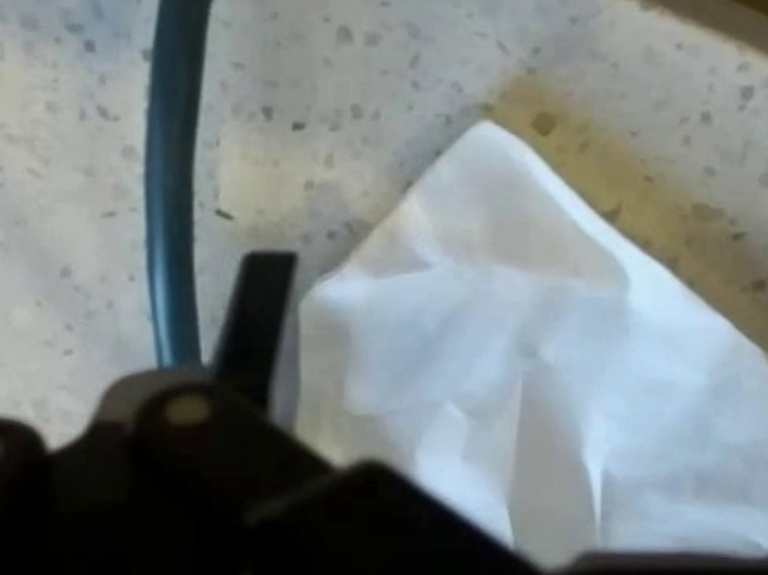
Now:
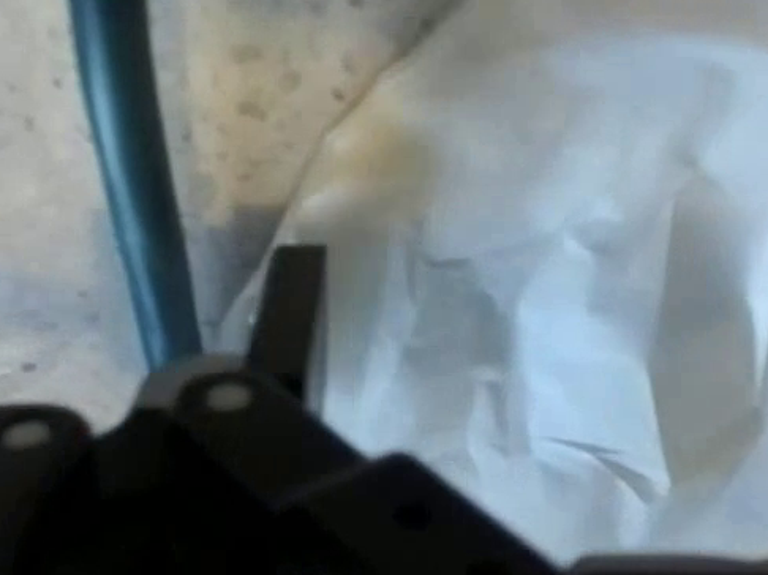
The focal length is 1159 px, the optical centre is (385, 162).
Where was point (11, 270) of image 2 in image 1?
[84, 408]
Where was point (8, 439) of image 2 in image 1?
on the gripper
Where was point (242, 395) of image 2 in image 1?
on the gripper
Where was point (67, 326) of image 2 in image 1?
hidden
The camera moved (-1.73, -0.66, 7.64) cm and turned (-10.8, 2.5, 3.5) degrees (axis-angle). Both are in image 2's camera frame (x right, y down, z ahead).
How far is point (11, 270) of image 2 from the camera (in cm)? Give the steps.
Match in image 1: (84, 408)
Lens distortion: small
Corrected for the turn = (84, 408) rotated by (10.8, -2.5, -3.5) degrees = (46, 207)
Shift in y = 207 − 270 = -63 px
Pixels from centre = 207 − 162 = 45 px
Depth = (focal length × move down − pixels from centre × move ahead) ÷ shift = (1159 × (-0.66) − 45 × 7.64) ÷ (-63) = (-764.94 − 343.8) ÷ (-63) = -1108.74 ÷ (-63) = 17.6 cm
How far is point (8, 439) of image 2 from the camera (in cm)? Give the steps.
Match in image 1: it moves with the camera, so can't triangulate
Depth ≈ 10.7 cm
